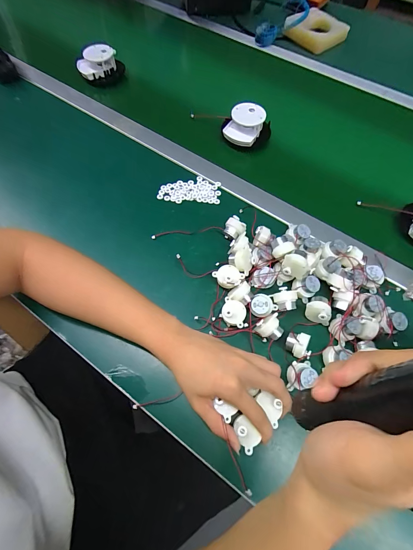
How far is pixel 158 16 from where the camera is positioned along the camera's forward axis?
0.799 meters

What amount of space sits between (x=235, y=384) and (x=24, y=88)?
755mm

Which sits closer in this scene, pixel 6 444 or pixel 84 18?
pixel 6 444

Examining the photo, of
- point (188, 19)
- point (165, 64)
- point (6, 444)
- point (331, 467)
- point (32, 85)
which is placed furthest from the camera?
point (165, 64)

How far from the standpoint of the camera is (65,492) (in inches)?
13.64

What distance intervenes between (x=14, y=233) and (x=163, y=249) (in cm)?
19.7

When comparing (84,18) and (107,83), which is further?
(84,18)

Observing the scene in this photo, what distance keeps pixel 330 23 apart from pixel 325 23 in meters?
0.015

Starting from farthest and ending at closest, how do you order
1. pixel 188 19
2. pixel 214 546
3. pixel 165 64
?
pixel 165 64 > pixel 188 19 > pixel 214 546

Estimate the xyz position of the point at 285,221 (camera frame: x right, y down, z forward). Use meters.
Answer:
(0.134, -0.090, 0.458)

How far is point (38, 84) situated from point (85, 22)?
0.537 meters

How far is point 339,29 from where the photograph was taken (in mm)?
703

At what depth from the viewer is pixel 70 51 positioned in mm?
985

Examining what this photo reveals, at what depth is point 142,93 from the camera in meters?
0.620

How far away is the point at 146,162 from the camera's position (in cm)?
51.9

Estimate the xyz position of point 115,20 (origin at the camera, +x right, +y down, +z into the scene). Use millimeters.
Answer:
(-294, -826, 880)

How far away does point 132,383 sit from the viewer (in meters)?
0.349

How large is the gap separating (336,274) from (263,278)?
0.324ft

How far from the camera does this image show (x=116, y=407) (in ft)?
1.530

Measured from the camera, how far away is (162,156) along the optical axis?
1.716 feet

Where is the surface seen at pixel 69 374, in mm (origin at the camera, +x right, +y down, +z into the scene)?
(-241, 176, 480)

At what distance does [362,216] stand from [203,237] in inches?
11.07
